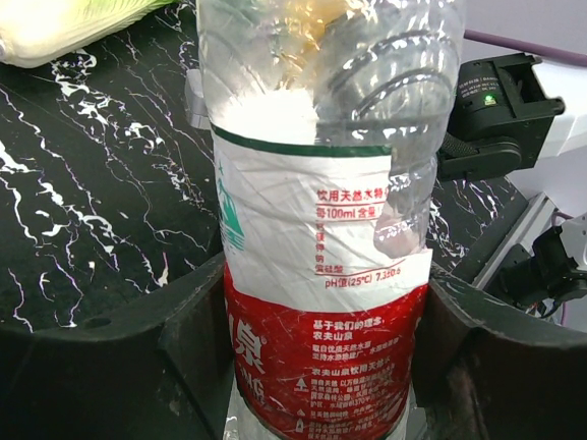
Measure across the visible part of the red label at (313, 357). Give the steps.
True size ≈ 4.5 cm
Endpoints: (235, 350), (409, 367)
Size in pixels = √((409 - 235)² + (367 - 350)²) = 175 px
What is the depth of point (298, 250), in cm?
8.1
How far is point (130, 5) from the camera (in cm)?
48.9
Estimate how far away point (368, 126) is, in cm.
7.3
